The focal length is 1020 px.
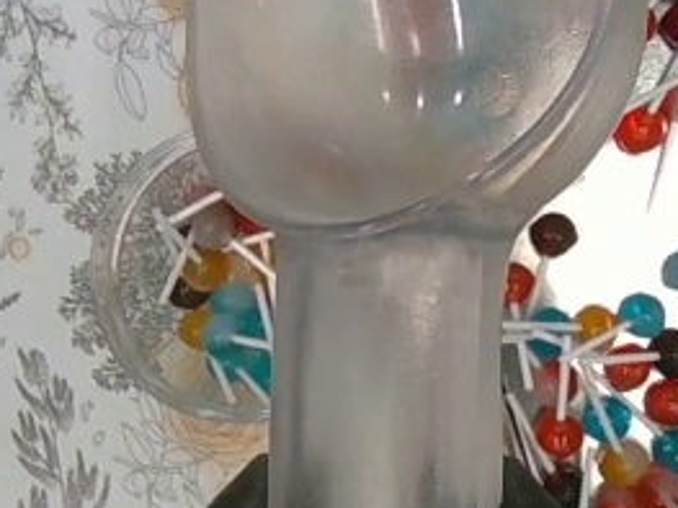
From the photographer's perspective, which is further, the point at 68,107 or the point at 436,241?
the point at 68,107

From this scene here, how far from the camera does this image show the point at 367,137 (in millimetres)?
124

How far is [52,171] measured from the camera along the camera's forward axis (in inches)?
14.16

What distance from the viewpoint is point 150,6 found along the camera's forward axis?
0.352 meters

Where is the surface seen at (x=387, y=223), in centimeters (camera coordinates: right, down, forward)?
(0.6, -0.3, 11.8)

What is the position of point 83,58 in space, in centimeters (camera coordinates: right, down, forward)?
(-8.6, -6.6, 35.8)

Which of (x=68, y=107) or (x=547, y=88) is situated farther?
(x=68, y=107)

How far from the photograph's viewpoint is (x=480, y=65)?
0.396ft

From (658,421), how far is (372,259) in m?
0.202

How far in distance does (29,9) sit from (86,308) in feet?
0.343

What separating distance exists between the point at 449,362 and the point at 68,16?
276 mm

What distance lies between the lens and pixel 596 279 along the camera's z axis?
311 mm

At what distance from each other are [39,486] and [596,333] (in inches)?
7.92

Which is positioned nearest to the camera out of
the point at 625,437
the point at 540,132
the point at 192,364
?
the point at 540,132

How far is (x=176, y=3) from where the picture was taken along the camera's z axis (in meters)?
0.350

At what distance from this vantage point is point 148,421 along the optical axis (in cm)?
35.0

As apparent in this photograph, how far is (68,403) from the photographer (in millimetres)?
357

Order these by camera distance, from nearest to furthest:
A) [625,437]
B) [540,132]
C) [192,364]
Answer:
[540,132], [625,437], [192,364]

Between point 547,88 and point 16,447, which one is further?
point 16,447

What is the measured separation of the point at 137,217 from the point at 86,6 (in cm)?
7.5

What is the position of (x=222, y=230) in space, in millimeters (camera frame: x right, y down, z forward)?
(-35, -7, 314)

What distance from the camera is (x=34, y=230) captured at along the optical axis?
361 mm
